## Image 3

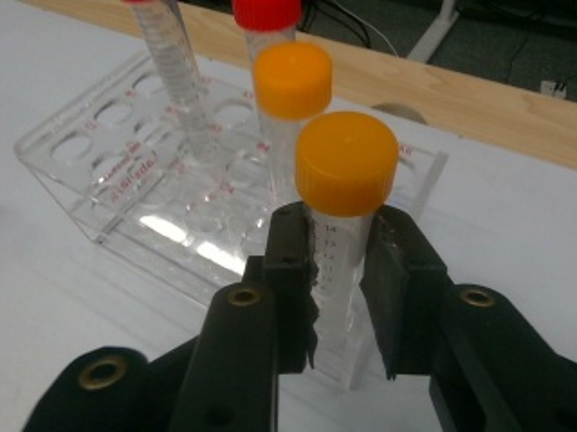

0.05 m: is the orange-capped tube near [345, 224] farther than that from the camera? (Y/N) Y
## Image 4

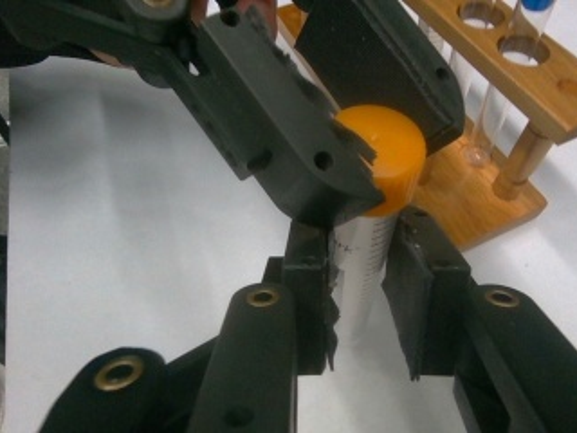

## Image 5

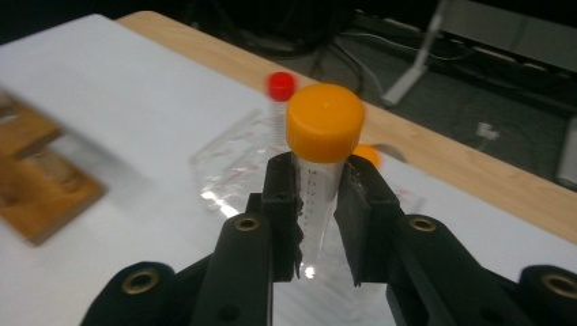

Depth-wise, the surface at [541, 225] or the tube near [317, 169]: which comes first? the tube near [317, 169]
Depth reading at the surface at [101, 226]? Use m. 0.258 m
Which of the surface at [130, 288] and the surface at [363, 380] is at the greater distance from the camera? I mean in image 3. the surface at [130, 288]
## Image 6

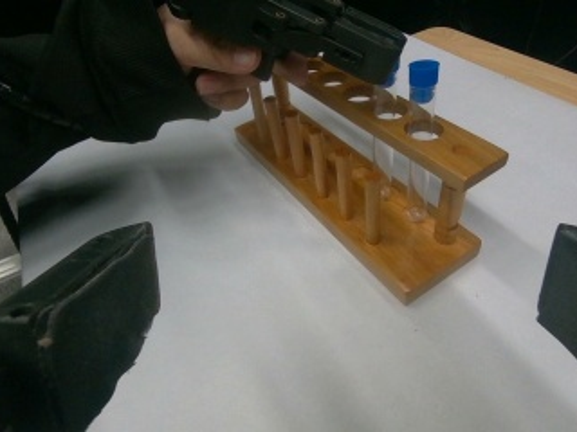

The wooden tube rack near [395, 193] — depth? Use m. 0.293 m
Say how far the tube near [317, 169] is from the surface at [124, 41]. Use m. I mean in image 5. 0.510 m
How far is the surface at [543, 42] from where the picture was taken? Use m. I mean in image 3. 1.368 m
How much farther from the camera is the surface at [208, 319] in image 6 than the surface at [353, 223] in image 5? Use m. 0.173 m
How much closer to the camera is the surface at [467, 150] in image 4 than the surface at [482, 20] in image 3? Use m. 1.247 m
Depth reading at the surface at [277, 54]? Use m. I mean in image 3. 0.103 m
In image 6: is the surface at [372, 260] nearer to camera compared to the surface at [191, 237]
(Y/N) Y
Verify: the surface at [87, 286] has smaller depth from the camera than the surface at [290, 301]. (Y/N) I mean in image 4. N
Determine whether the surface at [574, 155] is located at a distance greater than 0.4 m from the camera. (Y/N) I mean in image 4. N
